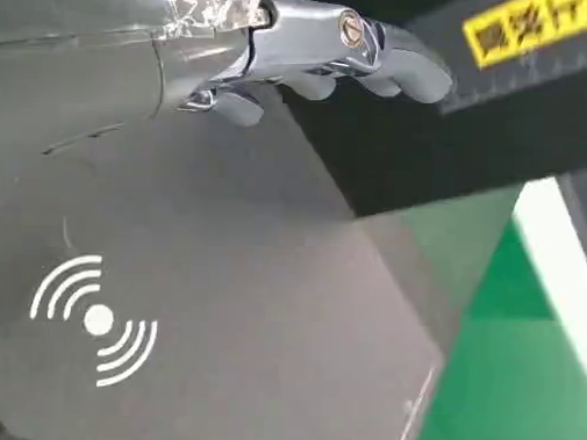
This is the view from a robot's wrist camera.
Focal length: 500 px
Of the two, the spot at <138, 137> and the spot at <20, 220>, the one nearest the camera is the spot at <20, 220>.
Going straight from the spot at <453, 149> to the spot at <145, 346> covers 18cm.
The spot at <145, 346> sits 22cm from the camera.
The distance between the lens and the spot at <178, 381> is 23cm.
